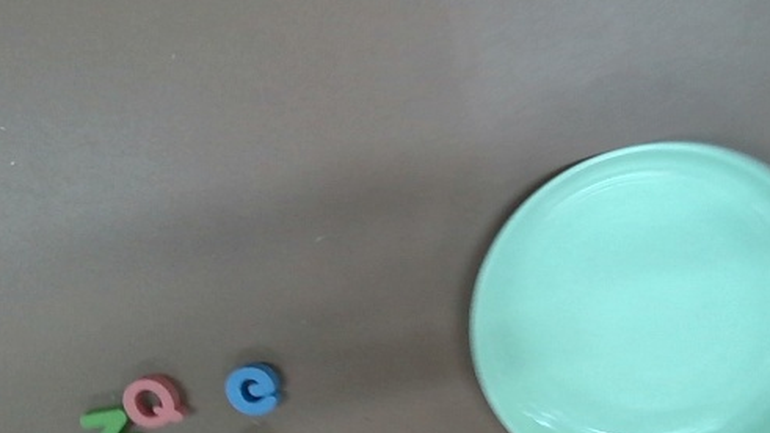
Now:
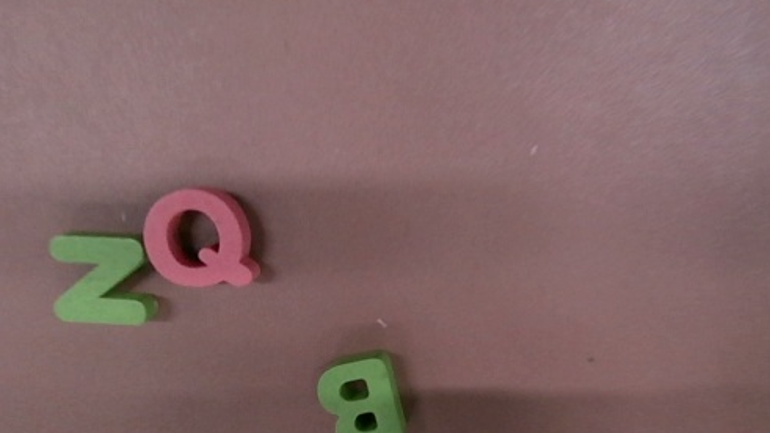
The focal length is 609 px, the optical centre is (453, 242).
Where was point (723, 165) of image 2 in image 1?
[403, 308]
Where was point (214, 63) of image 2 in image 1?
[135, 313]
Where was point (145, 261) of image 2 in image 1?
[128, 419]
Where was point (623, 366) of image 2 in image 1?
[386, 419]
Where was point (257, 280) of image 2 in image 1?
[187, 415]
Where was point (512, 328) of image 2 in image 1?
[322, 412]
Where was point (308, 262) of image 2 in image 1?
[210, 400]
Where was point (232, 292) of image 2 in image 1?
[176, 424]
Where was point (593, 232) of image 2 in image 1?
[348, 355]
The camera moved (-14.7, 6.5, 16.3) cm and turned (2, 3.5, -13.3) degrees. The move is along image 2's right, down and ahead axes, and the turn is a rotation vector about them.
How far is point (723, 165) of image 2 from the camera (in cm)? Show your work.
Match in image 1: (403, 308)
Lens distortion: small
With the camera's turn undone = (403, 308) rotated by (-2, -3.5, 13.3) degrees = (349, 312)
Disparity in x = 349 - 723 = -374 px
Pixels from centre = 349 - 453 = -104 px
Depth = (focal length * move right - pixels from centre * move ahead) / disparity = (609 * (-14.7) - (-104) * 16.3) / (-374) = (-8952.3 - (-1695.2)) / (-374) = -7257.1 / (-374) = 19.4 cm
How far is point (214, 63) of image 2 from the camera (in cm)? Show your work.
Match in image 1: (135, 313)
Lens distortion: small
With the camera's turn undone = (135, 313) rotated by (-2, -3.5, 13.3) degrees = (75, 255)
Disparity in y = 255 - 63 = 192 px
Pixels from centre = 255 - 242 = 13 px
Depth = (focal length * move down - pixels from centre * move ahead) / disparity = (609 * 6.5 - 13 * 16.3) / 192 = (3958.5 - 211.9) / 192 = 3746.6 / 192 = 19.5 cm
